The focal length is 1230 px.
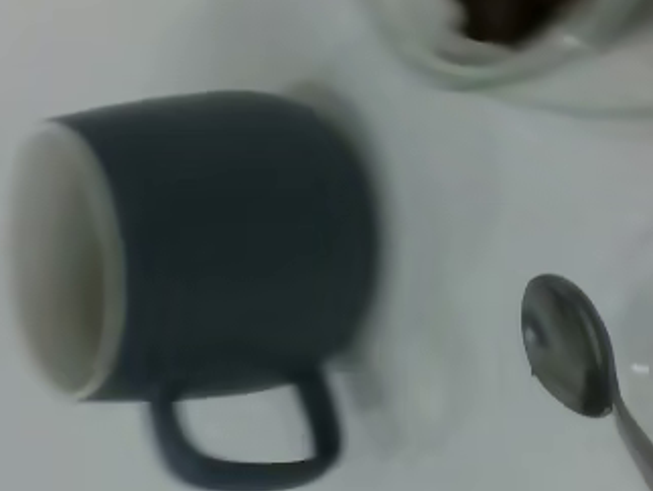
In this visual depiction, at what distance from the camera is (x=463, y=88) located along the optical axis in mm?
341

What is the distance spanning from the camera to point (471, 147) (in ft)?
1.121

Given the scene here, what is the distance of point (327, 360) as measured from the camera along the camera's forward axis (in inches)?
15.01

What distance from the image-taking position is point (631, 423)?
0.294 m

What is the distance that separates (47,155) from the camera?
0.360 m

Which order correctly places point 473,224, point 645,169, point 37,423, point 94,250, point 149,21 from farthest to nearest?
point 37,423, point 149,21, point 94,250, point 473,224, point 645,169

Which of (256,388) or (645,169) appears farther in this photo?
(256,388)

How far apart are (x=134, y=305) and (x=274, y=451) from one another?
129mm

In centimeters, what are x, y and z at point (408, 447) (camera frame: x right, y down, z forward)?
(2.5, 6.2, 37.2)

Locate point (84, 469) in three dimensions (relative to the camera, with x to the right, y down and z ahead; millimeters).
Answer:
(-113, 105, 571)

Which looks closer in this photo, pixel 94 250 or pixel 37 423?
pixel 94 250

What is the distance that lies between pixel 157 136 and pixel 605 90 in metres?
0.121

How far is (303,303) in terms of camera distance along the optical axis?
0.356 meters

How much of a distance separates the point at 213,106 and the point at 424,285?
8.1cm

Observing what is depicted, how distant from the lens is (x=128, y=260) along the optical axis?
1.057 ft

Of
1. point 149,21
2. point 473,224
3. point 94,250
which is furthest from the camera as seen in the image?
point 149,21

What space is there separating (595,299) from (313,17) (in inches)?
5.63

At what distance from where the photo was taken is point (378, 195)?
14.78 inches

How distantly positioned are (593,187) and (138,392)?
13.7cm

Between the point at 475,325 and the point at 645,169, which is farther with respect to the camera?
the point at 475,325

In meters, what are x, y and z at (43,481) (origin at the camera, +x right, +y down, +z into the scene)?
(-0.142, 0.118, 0.612)

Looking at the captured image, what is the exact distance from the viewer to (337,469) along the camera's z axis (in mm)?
403

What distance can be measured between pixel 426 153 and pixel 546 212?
4.9cm
